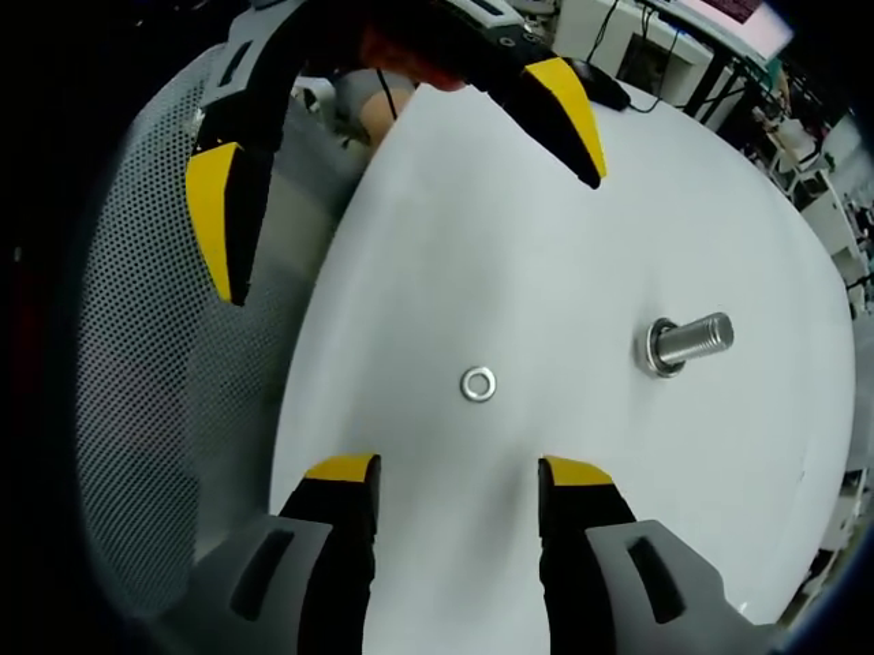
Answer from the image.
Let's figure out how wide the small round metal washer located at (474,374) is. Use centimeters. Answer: ~1.9 centimeters
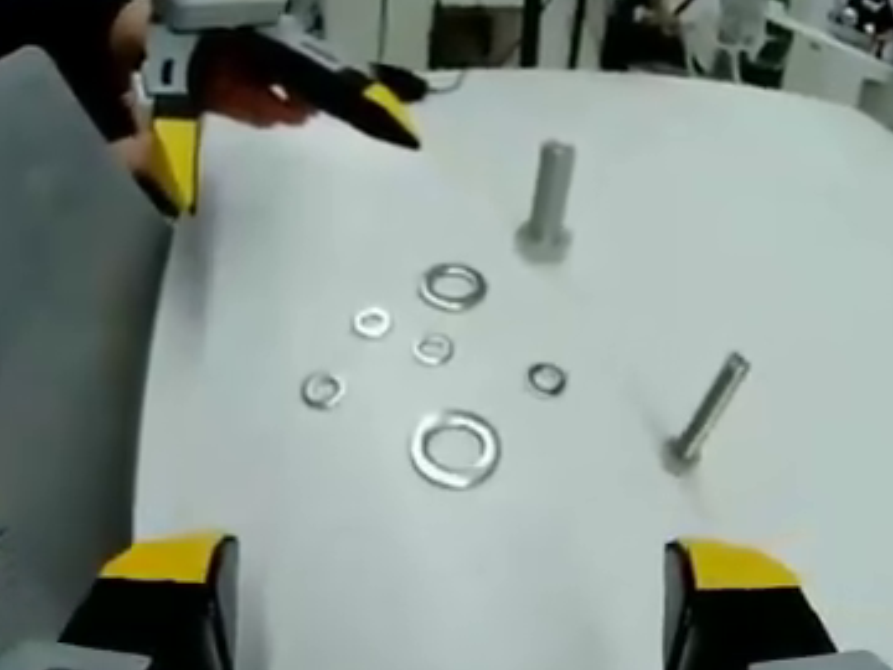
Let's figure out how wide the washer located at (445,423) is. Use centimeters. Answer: ~3.5 centimeters
